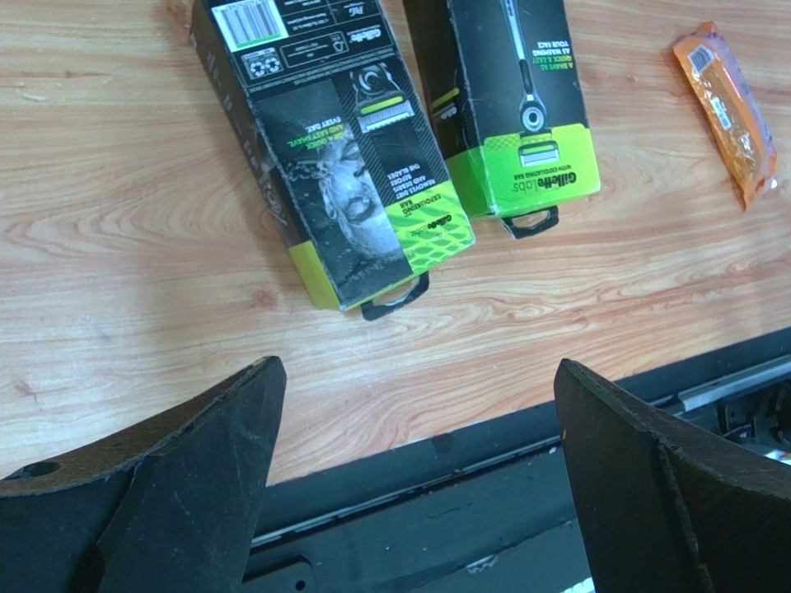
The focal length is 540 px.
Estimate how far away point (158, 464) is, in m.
0.078
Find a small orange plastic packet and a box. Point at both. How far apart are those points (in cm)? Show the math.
Small orange plastic packet: pixel (741, 137), depth: about 51.2 cm
Box: pixel (302, 60), depth: about 28.7 cm
Offset across the image: about 37.4 cm
Depth offset = 51.2 - 28.7 = 22.5 cm
Distance = sqrt(offset across the image^2 + depth offset^2) = sqrt(37.4^2 + 22.5^2) = 43.6 cm
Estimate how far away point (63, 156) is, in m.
0.283
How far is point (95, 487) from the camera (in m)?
0.064
